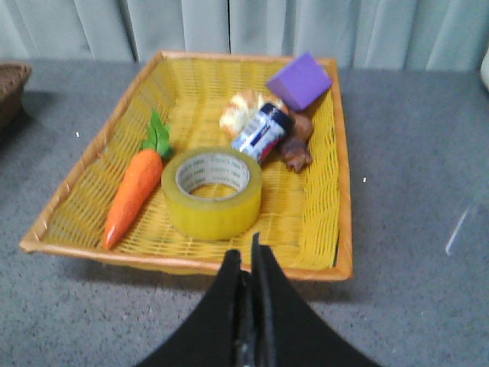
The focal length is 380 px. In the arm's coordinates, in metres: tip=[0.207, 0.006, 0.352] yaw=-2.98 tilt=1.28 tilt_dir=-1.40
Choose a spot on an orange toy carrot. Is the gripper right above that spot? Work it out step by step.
Orange toy carrot: at (134, 195)
Going straight down, the gripper lands: below the image
Gap right in the image ~ -0.130 m
Gap up in the image ~ 0.243 m
Image right, in the arm's axes = (cos(yaw), sin(yaw)) = (cos(-2.98), sin(-2.98)) = (-0.987, -0.161)
Image up, in the arm's axes = (-sin(yaw), cos(yaw)) = (0.161, -0.987)
Move = gap right * image right + gap up * image up = -0.130 * (-0.987, -0.161) + 0.243 * (0.161, -0.987) = (0.167, -0.219) m
Target = tip + move = (0.207, 0.006) + (0.167, -0.219) = (0.374, -0.213) m
Distance to move = sqrt(0.167**2 + (-0.219)**2) = 0.275 m
Lined up (within 0.02 m)? 0.275 >= 0.02, so no
